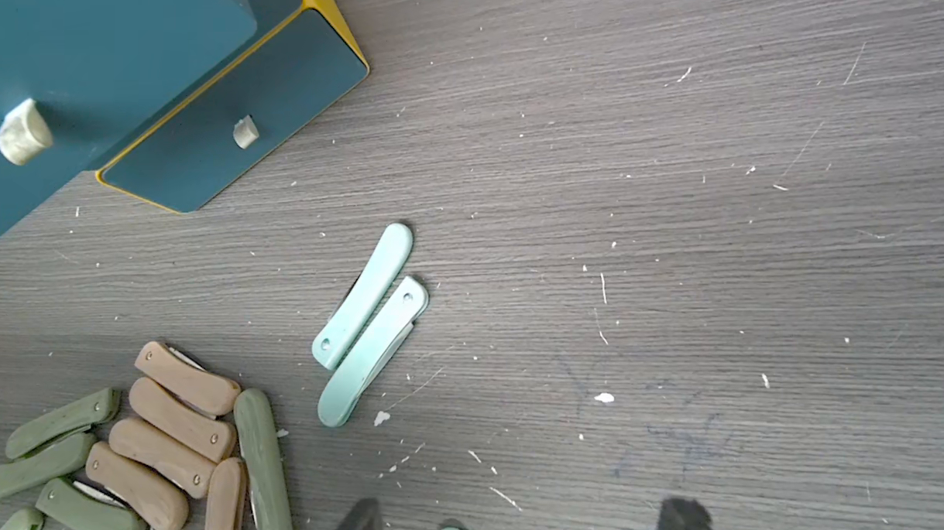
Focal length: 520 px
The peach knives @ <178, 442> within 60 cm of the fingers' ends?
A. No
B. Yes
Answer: B. Yes
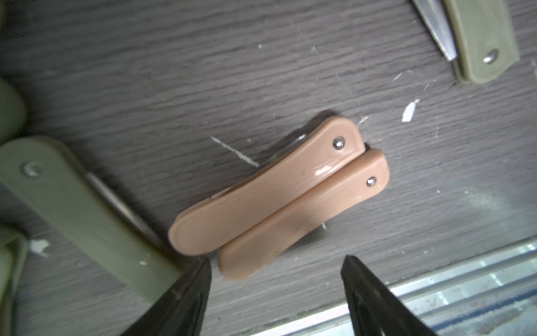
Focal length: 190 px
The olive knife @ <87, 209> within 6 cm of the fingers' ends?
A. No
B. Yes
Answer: A. No
